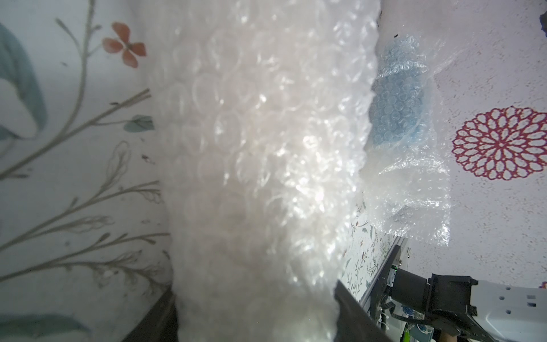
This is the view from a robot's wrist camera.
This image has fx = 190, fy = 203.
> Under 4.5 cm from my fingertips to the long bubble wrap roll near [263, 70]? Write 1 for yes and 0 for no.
0
